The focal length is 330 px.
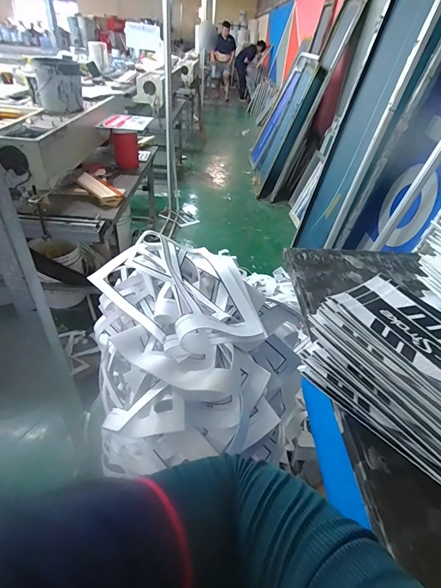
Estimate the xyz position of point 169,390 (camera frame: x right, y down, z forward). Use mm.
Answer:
(-76, 143, 494)

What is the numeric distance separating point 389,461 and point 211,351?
0.957ft

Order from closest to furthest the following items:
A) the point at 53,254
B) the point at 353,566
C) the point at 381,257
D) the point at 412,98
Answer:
the point at 353,566 → the point at 381,257 → the point at 412,98 → the point at 53,254

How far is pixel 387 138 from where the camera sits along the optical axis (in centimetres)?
160.3

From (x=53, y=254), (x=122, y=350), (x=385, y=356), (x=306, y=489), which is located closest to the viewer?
(x=306, y=489)

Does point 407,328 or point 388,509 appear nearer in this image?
point 388,509

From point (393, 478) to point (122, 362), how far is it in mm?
533

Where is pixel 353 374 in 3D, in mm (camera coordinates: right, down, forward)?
(141, 85, 350)

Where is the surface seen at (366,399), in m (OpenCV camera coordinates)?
(0.149, 0.107, 0.337)

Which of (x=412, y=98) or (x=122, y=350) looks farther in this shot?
(x=412, y=98)

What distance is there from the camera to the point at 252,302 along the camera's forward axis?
602 millimetres

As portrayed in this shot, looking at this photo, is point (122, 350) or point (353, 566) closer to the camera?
point (353, 566)

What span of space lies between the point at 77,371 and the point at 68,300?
21.17 inches

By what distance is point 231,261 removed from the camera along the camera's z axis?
2.140 ft

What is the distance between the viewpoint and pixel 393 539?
0.266m

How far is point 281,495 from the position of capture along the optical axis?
0.727 ft

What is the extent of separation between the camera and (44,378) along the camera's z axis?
5.141ft

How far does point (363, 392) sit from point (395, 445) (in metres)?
0.054

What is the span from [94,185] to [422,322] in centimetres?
159.1

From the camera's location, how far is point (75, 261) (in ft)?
6.583

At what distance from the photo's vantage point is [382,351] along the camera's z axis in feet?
1.094

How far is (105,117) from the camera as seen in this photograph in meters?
1.890

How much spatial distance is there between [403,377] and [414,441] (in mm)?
58
